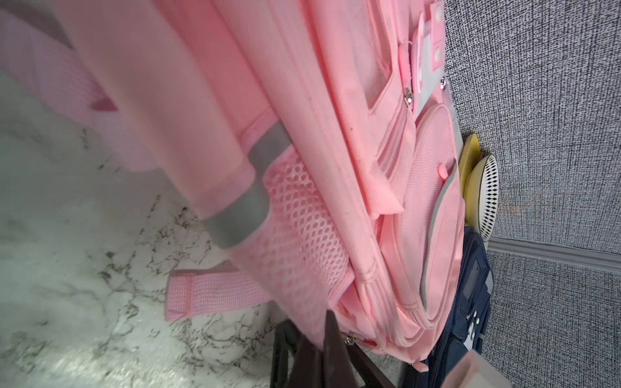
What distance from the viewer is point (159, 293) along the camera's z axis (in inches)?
5.10

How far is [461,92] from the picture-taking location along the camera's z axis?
47.2cm

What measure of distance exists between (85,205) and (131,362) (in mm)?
86

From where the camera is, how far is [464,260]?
1.346ft

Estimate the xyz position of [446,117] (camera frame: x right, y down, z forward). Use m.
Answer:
(0.180, -0.099, 0.295)

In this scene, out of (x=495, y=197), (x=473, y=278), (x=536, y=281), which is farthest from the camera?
(x=536, y=281)

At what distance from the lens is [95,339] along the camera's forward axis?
4.41 inches

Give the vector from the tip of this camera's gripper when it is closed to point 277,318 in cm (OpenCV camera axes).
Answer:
(-3.1, 4.9, 9.1)

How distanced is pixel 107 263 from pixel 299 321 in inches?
4.27

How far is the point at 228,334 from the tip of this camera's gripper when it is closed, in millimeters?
100

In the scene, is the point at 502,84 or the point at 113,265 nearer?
the point at 113,265

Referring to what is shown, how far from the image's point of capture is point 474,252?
42.5 centimetres

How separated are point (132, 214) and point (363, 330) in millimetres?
160

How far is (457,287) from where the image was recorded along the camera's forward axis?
394mm

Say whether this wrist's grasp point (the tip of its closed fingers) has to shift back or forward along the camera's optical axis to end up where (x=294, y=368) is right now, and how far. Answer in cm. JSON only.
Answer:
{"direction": "back", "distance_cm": 3.2}

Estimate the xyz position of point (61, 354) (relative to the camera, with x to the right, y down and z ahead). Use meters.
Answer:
(-0.122, 0.072, 0.104)

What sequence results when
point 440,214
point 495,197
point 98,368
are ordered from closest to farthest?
point 98,368, point 440,214, point 495,197

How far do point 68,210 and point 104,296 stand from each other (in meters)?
0.04

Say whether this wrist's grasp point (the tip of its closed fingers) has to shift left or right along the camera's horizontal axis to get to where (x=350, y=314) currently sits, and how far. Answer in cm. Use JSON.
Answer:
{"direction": "right", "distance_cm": 2.5}

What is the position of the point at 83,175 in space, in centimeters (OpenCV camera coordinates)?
(-11.2, -0.9, 10.6)

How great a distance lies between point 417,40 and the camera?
0.683 feet

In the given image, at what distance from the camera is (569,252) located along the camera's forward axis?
67.3 centimetres

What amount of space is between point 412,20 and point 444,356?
1.527ft

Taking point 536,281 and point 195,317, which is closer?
point 195,317

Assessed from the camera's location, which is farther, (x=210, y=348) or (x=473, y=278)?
(x=473, y=278)

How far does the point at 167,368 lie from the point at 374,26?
0.847ft

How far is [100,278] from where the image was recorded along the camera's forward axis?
11.2 centimetres
